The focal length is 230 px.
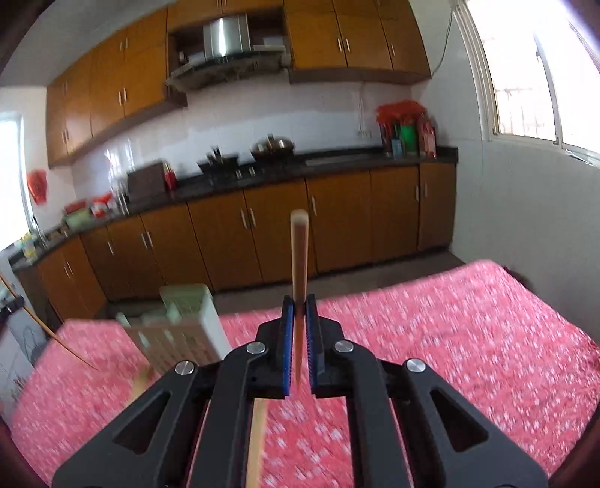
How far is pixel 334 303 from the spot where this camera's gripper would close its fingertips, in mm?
330

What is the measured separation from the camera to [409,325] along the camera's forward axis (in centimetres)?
35.1

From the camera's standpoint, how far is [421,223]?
60.73 inches

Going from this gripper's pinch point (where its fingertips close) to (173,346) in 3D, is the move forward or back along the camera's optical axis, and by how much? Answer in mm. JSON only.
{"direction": "forward", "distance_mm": 115}

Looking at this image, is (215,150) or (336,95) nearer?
(215,150)

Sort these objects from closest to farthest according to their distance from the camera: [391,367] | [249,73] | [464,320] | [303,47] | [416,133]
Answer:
[391,367], [464,320], [303,47], [249,73], [416,133]

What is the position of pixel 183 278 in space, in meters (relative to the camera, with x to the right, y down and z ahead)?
(-0.841, 0.247, 1.513)

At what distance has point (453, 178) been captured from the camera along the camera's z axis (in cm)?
142.6

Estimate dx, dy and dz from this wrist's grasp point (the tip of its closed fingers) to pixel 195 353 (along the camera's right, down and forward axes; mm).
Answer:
(-135, 105, 124)

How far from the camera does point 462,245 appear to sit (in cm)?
150.8

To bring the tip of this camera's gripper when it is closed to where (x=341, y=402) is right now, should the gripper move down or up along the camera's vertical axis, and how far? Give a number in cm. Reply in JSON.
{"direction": "down", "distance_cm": 16.9}

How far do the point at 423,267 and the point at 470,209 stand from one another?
1.888 ft

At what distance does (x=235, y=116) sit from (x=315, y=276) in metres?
1.431

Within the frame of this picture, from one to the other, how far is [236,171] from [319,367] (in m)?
1.652

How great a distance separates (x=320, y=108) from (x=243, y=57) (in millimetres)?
798

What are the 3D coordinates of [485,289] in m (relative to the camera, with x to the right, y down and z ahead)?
(0.405, 0.099, 0.377)

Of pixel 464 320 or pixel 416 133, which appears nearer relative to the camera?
pixel 464 320

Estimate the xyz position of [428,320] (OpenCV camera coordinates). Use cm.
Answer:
(22.9, 13.6, 35.1)

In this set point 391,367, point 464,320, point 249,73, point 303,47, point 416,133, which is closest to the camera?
point 391,367

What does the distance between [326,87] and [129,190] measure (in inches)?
77.50

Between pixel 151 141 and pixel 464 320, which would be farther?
pixel 151 141

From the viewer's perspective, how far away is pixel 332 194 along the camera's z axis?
140.0 centimetres

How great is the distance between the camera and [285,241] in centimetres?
148.7

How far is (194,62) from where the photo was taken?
105.2cm

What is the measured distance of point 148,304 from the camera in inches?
61.55

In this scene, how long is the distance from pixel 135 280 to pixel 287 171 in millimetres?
1426

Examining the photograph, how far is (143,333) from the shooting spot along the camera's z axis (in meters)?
0.229
